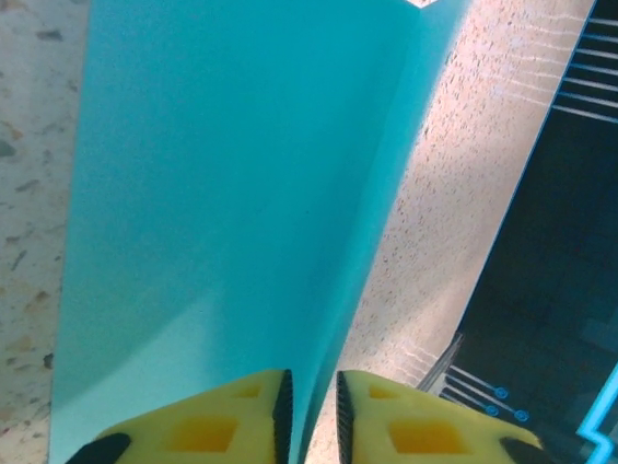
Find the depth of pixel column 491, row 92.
26.7 cm

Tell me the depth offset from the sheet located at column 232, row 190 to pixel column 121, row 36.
-3.5 cm

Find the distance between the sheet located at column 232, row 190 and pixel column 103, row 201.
3.3 cm

